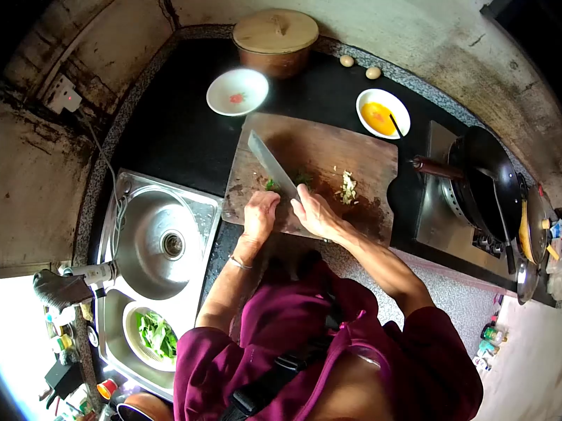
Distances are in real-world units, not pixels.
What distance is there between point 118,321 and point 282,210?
78.9cm

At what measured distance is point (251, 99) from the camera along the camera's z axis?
1.828 ft

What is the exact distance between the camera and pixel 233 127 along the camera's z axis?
67.5 cm

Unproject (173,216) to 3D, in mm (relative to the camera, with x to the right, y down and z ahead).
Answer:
(-392, 16, 710)

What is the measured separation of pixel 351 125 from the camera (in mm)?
618

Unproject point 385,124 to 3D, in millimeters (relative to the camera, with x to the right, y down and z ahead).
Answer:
(299, -256, 537)

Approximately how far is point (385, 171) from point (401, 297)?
32.5 centimetres

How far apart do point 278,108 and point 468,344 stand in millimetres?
2551

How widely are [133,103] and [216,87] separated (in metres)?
0.341

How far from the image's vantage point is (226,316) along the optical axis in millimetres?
378

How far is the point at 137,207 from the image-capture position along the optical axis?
0.678 m

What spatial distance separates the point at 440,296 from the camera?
127.5cm

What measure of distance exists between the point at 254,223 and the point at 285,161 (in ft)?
0.585

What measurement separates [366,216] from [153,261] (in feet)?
2.450

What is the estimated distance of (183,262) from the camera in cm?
69.3

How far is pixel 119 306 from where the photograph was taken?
0.602 metres

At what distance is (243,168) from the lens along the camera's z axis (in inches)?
20.29

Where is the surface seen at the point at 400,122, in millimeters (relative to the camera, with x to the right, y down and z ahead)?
(350, -271, 531)
